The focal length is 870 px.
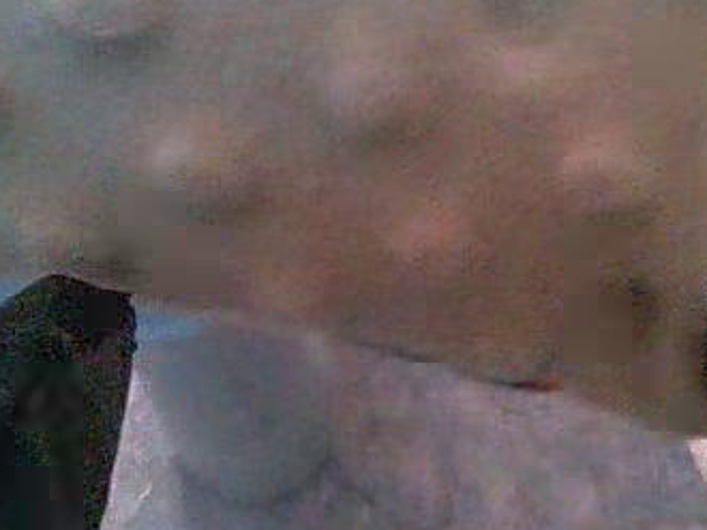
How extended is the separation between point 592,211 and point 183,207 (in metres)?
0.038

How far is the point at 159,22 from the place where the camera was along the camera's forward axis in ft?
0.247

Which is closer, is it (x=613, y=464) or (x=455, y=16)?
(x=455, y=16)

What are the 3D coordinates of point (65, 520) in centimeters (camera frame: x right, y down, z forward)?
(-2.7, 2.4, 8.1)

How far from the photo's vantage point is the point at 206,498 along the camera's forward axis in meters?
0.463

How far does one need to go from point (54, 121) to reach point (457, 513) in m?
0.423

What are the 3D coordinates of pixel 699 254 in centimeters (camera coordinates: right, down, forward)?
(3.6, -0.1, 9.1)

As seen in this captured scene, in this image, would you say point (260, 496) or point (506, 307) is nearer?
point (506, 307)

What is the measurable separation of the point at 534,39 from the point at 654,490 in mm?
451

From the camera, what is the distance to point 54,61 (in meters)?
0.076

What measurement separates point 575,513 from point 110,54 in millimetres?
447

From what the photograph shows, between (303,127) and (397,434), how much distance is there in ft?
1.356

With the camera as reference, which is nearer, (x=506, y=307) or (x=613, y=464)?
(x=506, y=307)

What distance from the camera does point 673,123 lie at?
0.274 feet

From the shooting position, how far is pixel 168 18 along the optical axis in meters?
0.075

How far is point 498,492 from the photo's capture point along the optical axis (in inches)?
18.56

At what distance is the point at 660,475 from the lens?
481 millimetres

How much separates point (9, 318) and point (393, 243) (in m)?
0.035

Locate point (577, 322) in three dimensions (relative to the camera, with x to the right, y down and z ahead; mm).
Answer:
(23, 6, 90)

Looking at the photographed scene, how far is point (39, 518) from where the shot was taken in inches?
2.94

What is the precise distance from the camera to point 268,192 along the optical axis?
0.081 m
